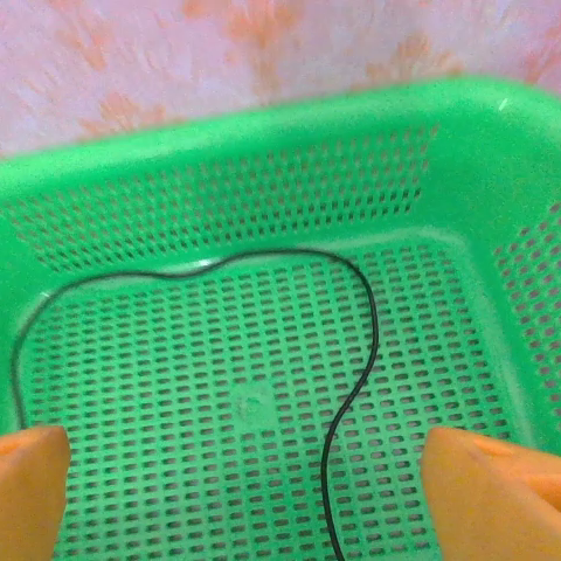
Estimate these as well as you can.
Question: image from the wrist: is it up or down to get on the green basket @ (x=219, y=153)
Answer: up

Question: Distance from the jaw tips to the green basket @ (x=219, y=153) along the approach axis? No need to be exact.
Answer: 17 cm

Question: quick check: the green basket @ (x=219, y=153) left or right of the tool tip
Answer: left

